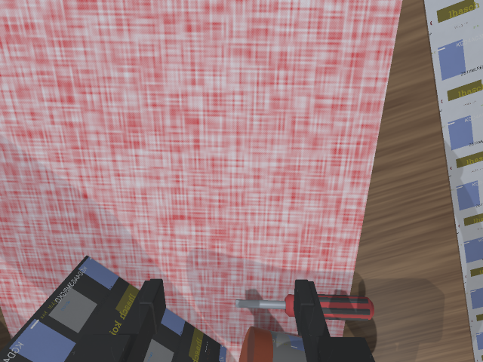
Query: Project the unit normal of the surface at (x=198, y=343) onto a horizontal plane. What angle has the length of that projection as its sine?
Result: about 90°
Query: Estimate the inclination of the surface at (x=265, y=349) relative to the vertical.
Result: about 12°
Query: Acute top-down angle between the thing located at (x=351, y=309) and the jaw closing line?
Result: about 1°
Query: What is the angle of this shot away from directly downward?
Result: about 21°
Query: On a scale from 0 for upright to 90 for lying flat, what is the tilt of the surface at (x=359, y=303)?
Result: about 35°
